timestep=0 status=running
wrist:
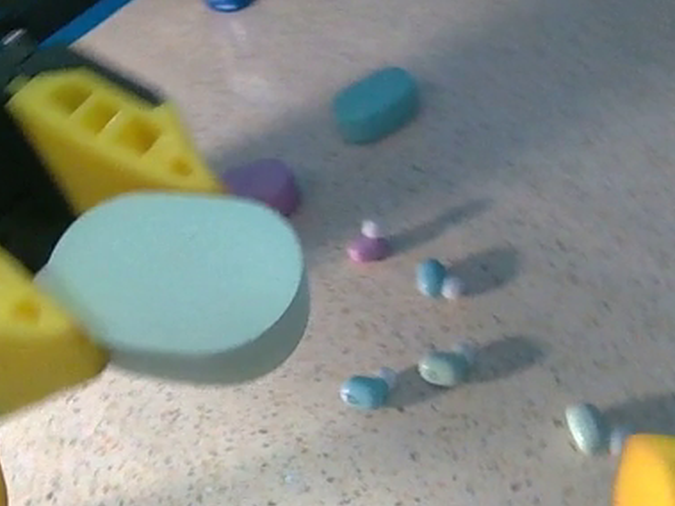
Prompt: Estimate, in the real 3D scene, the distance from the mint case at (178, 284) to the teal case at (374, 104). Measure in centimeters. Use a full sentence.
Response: The mint case at (178, 284) and the teal case at (374, 104) are 32.7 cm apart.

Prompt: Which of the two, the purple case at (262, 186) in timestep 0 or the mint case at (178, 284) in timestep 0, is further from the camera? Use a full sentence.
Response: Comparing how far the purple case at (262, 186) in timestep 0 and the mint case at (178, 284) in timestep 0 are from the camera, the farther is the purple case.

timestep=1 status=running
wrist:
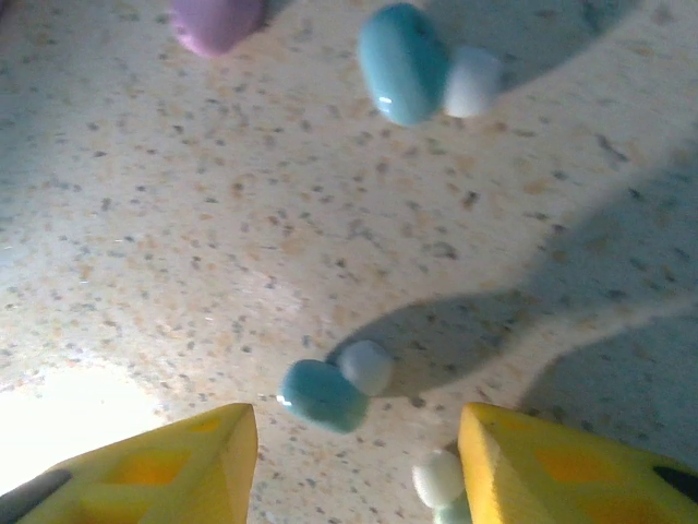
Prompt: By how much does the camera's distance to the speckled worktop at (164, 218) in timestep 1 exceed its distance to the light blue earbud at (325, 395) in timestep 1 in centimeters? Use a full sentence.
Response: Compared with the light blue earbud at (325, 395) in timestep 1, the speckled worktop at (164, 218) in timestep 1 is farther from the lens by 2.3 cm.

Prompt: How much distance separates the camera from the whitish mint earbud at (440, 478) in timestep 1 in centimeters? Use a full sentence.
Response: Along the camera's viewing axis, the whitish mint earbud at (440, 478) in timestep 1 is 10.2 cm out.

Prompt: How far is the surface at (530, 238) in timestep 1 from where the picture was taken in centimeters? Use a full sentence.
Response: The camera sees the surface at (530, 238) in timestep 1 at a depth of 8.5 cm.

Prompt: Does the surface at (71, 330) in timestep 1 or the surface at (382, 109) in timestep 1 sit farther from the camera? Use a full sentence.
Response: Comparing the surface at (71, 330) in timestep 1 with the surface at (382, 109) in timestep 1, the object at greater depth is the surface at (71, 330) in timestep 1.

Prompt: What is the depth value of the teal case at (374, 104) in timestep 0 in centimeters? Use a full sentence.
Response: The picture puts the teal case at (374, 104) in timestep 0 at a depth of 45.3 cm.

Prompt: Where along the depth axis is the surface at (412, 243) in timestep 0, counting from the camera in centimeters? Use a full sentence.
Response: From where the picture was taken, the surface at (412, 243) in timestep 0 is about 40.3 cm away.

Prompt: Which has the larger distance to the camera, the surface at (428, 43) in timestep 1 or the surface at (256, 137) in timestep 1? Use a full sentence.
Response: From the camera's viewpoint, the farther of the surface at (428, 43) in timestep 1 and the surface at (256, 137) in timestep 1 is the surface at (256, 137) in timestep 1.

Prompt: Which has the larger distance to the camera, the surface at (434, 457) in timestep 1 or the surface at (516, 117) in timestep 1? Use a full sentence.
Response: Out of the surface at (434, 457) in timestep 1 and the surface at (516, 117) in timestep 1, the one further from the camera is the surface at (434, 457) in timestep 1.

